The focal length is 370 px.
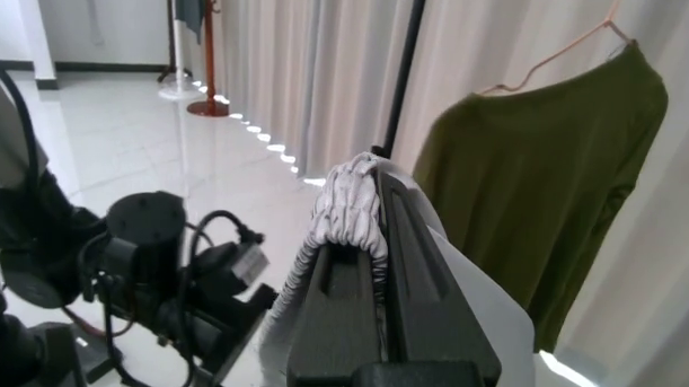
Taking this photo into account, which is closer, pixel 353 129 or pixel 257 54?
pixel 353 129

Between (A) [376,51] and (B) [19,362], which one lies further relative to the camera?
(A) [376,51]

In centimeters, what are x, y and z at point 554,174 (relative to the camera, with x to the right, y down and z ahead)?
(29.9, -2.7, 52.1)

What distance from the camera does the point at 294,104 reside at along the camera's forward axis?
2.175 meters

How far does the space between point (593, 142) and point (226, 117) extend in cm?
267.2

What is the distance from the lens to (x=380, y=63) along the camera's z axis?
5.300 feet

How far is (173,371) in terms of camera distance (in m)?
1.036

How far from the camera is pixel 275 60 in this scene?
2.144 m

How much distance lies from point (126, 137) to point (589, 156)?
269.1 centimetres

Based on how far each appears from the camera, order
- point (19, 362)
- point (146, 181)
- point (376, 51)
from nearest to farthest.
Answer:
point (19, 362)
point (376, 51)
point (146, 181)

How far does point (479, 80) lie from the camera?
1.274 meters

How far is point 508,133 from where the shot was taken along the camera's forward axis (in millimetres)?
510

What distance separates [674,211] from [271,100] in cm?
199.7

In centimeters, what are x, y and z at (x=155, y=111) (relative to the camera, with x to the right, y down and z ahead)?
(-150.9, -65.5, 286.2)

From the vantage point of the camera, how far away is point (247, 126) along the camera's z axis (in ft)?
8.744

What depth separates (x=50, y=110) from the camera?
277.6 cm

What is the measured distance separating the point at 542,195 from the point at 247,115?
245.2cm

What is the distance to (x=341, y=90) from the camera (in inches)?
72.36

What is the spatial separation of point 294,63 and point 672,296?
6.190 feet

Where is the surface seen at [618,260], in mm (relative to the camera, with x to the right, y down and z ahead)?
(777, 189, 1031)

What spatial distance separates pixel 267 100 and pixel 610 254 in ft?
6.462

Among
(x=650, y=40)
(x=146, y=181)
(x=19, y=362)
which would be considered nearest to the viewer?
(x=19, y=362)

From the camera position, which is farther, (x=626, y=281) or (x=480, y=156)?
(x=626, y=281)
